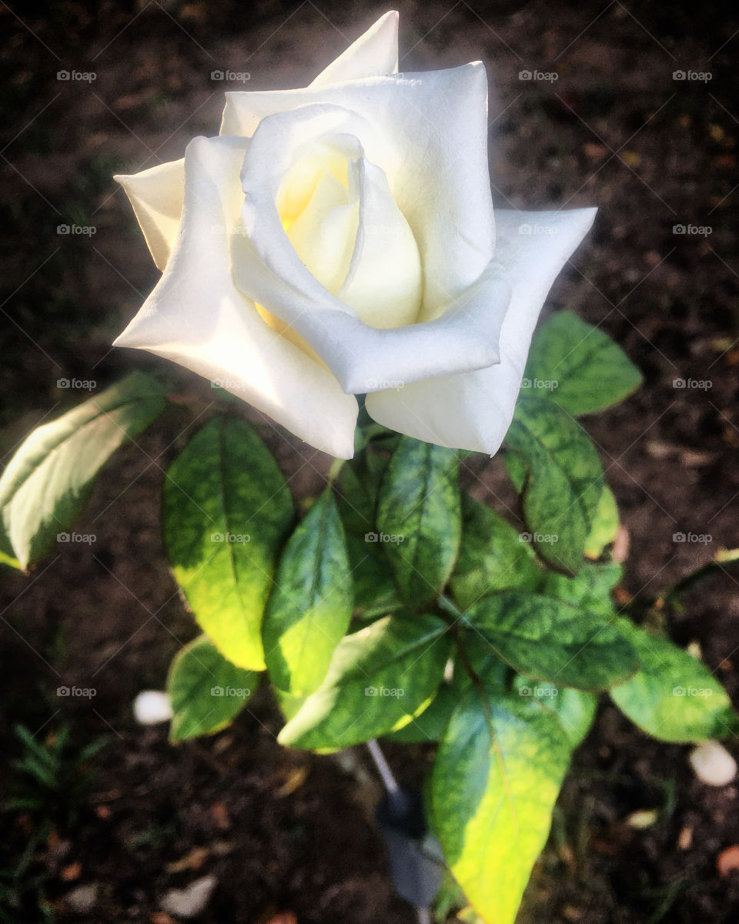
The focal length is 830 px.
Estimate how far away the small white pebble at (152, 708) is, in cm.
42.8
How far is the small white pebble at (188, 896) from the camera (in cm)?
39.9
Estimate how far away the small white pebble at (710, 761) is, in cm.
41.1
